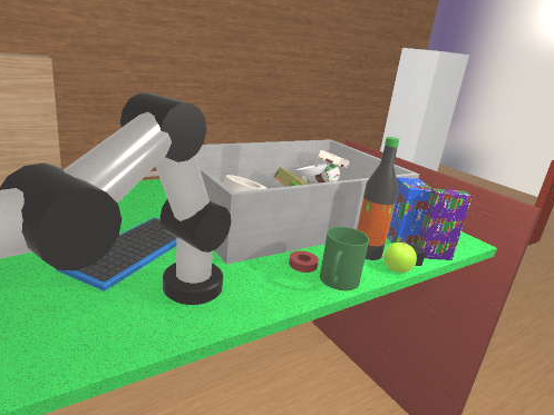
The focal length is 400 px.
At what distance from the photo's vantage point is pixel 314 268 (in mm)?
931

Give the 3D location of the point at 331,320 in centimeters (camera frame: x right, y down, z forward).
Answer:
(27.8, 58.0, 207.2)

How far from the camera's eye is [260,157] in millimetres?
1320

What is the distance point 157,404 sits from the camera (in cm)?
161.4

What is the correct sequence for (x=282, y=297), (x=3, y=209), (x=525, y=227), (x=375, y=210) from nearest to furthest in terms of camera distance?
(x=3, y=209) → (x=282, y=297) → (x=375, y=210) → (x=525, y=227)

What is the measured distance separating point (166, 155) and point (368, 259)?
0.613 meters

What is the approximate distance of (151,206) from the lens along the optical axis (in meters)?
1.159

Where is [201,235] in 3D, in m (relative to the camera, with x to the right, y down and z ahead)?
(-0.134, 0.049, 0.707)

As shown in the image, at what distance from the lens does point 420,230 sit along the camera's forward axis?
41.69 inches

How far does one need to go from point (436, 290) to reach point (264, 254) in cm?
87.0

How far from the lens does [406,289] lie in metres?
1.651

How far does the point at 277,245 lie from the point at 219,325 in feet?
0.986

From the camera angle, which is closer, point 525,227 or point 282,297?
point 282,297

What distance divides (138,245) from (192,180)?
1.077ft

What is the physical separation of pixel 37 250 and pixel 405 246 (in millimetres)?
779

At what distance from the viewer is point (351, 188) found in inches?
40.91

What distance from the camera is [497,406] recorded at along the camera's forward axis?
1828mm

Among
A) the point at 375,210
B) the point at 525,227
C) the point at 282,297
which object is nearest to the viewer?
the point at 282,297

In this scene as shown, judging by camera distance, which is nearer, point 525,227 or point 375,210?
point 375,210

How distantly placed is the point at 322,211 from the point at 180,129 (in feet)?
1.677

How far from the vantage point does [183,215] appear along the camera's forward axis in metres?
0.703

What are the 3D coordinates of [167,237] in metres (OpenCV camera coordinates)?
(-0.263, 0.072, 0.963)
